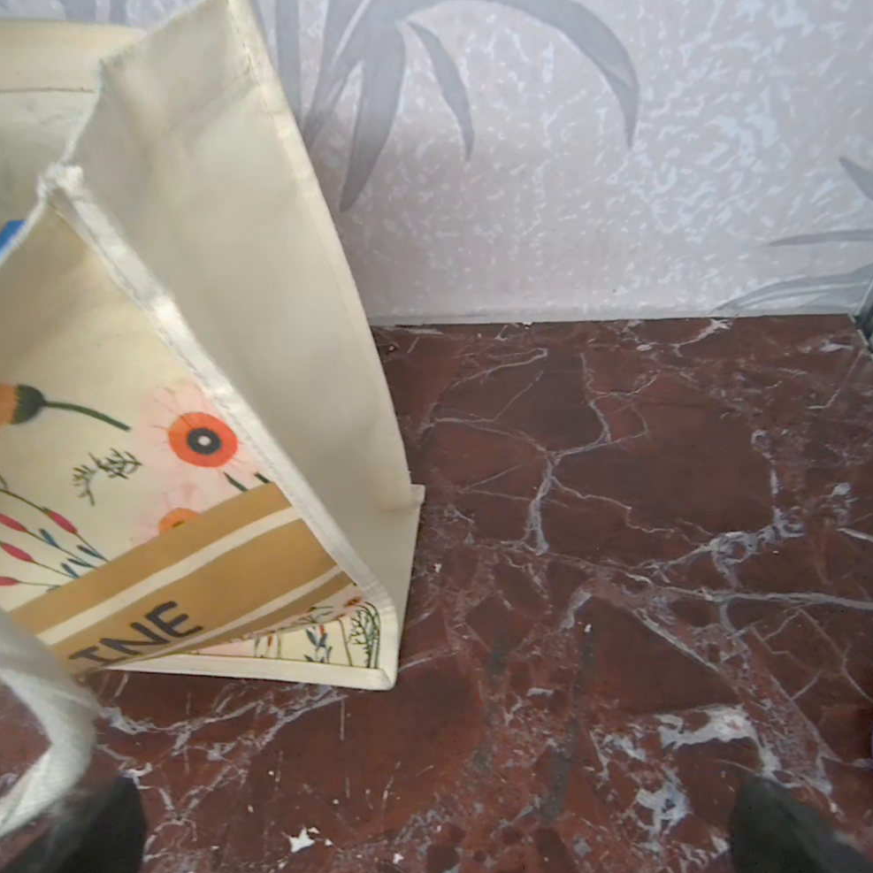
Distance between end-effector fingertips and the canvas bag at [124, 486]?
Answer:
176 mm
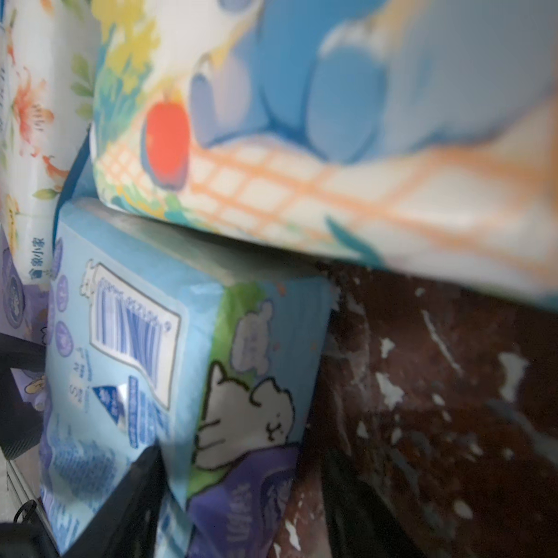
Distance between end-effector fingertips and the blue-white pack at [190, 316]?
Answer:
53 mm
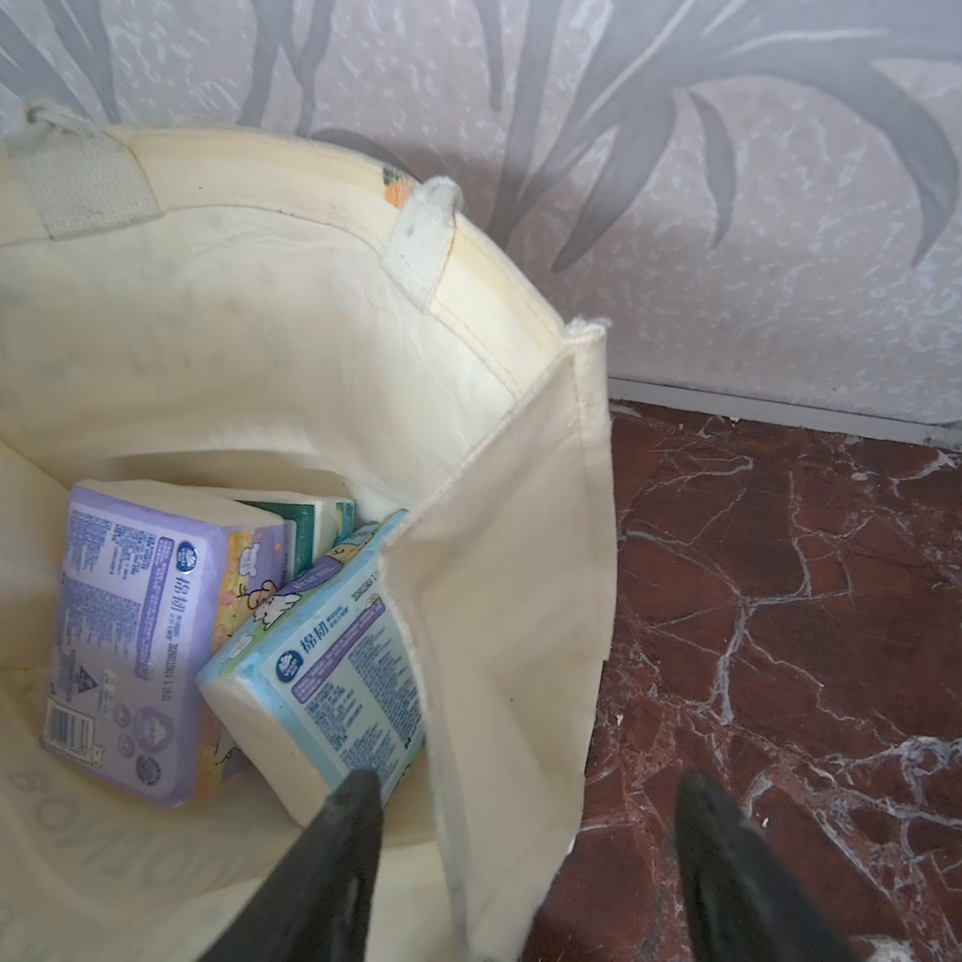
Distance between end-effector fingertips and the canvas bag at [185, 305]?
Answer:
261 mm
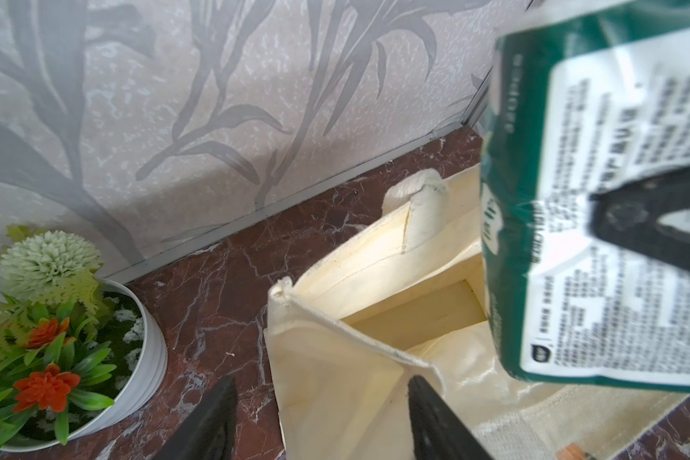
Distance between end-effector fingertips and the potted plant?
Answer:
221 mm
